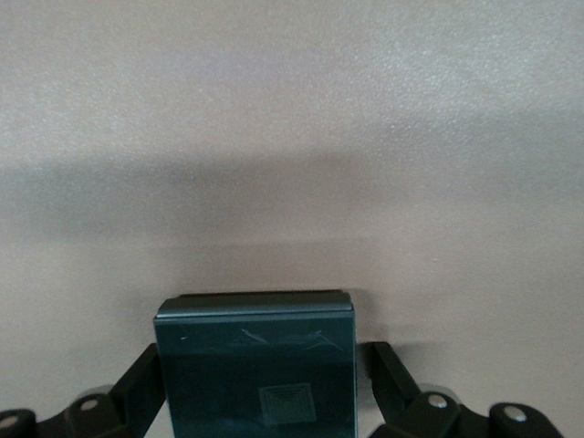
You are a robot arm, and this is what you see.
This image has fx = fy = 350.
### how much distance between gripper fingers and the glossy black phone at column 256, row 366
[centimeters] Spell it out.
four centimetres

